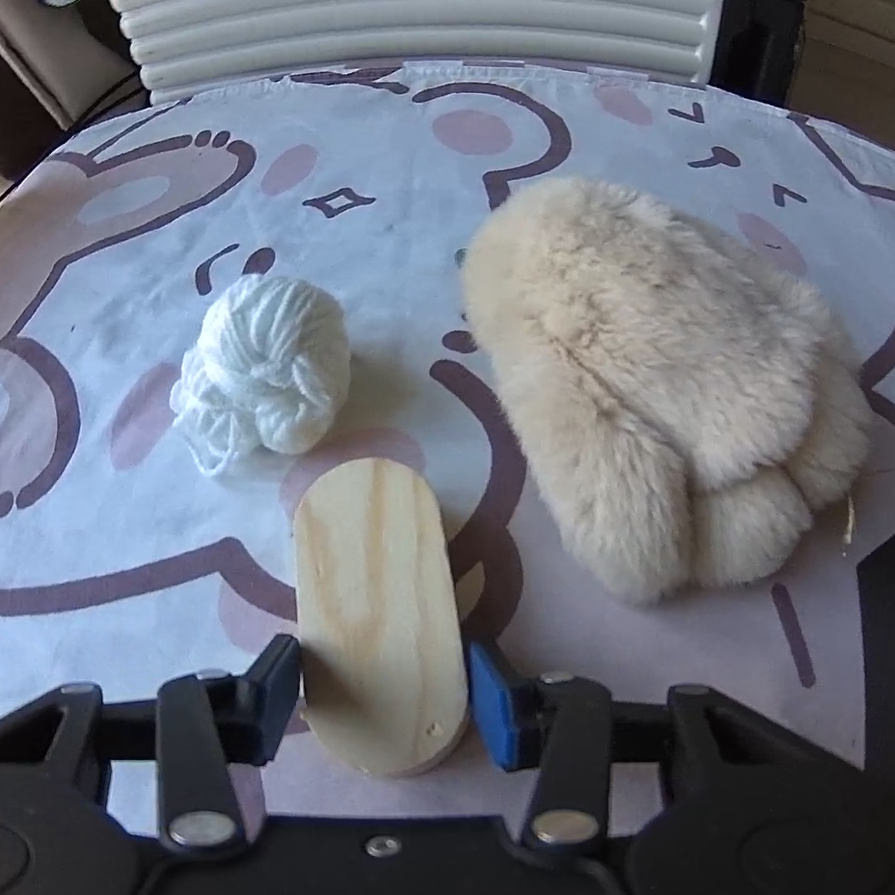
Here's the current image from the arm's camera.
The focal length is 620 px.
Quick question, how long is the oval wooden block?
7.8 centimetres.
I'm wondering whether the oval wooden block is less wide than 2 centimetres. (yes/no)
No.
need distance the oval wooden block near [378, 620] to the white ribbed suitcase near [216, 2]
43.0 centimetres.
